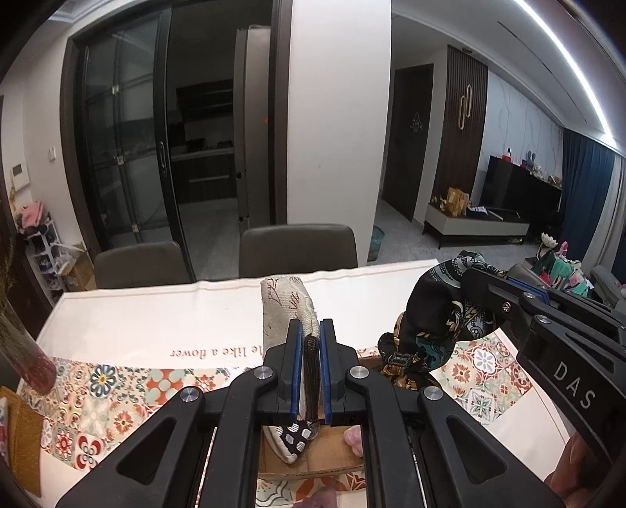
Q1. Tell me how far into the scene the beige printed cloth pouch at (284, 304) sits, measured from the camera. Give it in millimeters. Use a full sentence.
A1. In this image, the depth of the beige printed cloth pouch at (284, 304) is roughly 129 millimeters.

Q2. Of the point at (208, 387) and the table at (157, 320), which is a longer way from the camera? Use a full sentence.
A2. Depth comparison of the point at (208, 387) and the table at (157, 320): the farther is the table at (157, 320).

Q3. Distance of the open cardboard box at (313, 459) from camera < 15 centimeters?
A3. Nope.

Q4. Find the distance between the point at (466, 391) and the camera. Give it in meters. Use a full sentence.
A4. From where the picture was taken, the point at (466, 391) is about 0.39 meters away.

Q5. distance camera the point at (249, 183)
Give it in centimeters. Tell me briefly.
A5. The depth of the point at (249, 183) is 152 centimeters.

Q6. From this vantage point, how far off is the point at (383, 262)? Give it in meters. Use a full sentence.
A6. The point at (383, 262) lies at roughly 2.13 meters from the camera.

